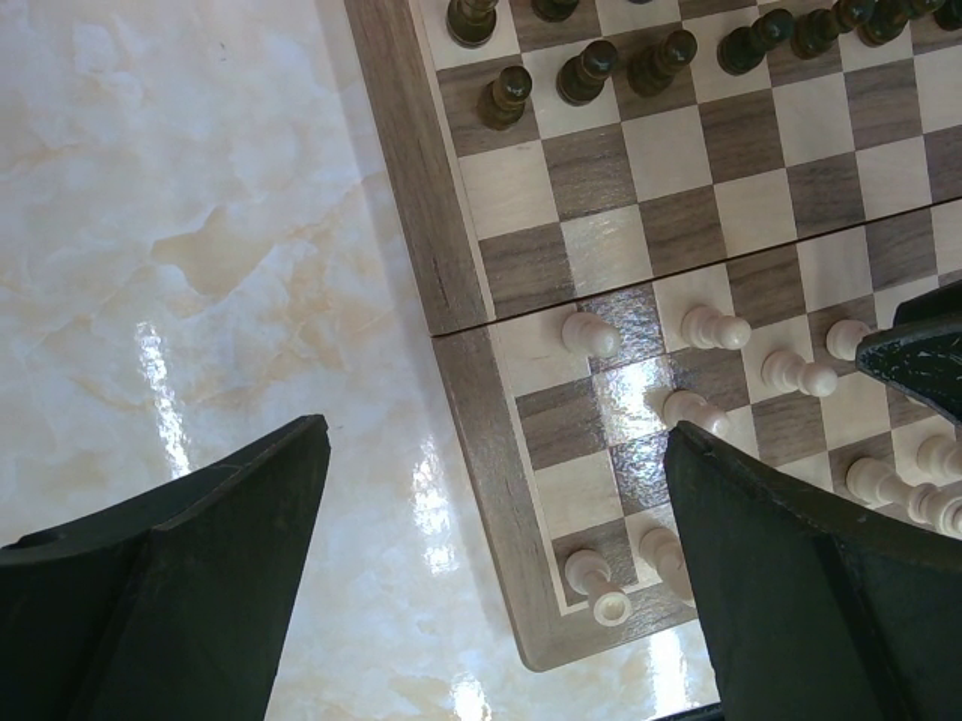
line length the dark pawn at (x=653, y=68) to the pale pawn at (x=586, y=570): 18.2 centimeters
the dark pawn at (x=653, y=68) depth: 19.8 centimeters
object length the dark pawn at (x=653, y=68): 2.7 centimeters
